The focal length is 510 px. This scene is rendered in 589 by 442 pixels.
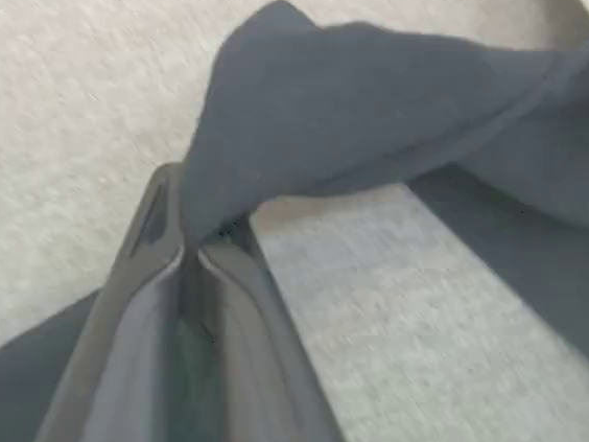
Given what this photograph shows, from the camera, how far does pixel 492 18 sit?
0.19 metres

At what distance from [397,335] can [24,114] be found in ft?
0.46

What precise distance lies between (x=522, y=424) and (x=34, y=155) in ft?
0.54

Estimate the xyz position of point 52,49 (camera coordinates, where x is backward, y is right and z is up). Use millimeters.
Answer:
(-171, -88, 63)

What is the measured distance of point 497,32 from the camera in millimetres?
187

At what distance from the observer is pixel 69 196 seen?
0.16 metres

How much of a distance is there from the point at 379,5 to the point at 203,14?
63 mm

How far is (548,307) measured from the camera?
0.16 metres

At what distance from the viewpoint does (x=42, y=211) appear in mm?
159

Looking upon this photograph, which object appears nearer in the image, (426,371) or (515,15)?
(426,371)

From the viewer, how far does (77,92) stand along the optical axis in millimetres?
169

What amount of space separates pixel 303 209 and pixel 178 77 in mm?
63

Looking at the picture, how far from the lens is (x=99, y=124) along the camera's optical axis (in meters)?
0.17

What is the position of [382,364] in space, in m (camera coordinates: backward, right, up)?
(-0.161, 0.023, -0.039)

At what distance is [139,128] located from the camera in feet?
0.55

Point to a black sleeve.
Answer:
(392, 96)
